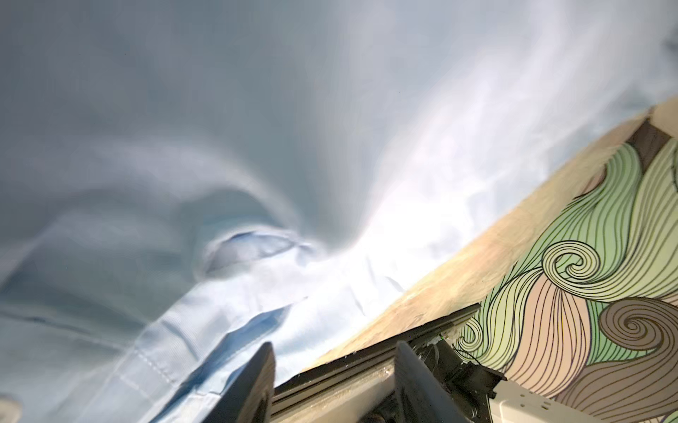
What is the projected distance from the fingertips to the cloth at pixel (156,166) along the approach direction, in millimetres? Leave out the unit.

14

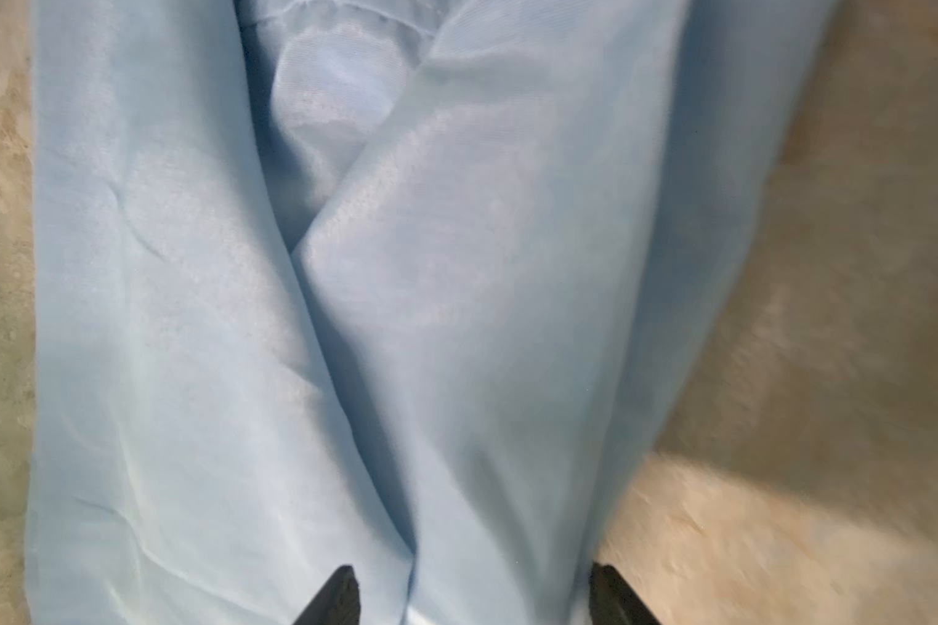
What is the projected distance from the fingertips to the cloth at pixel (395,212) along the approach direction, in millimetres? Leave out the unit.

59

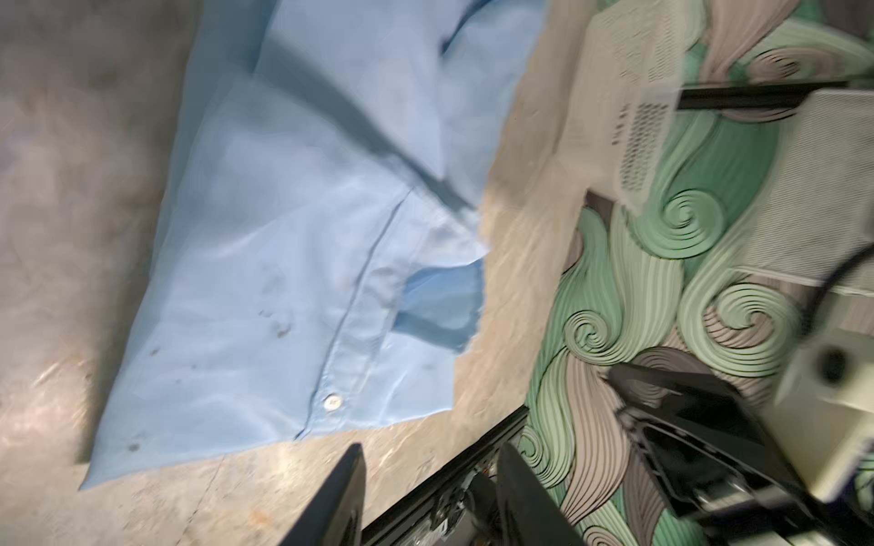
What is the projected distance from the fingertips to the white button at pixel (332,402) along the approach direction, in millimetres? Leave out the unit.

93

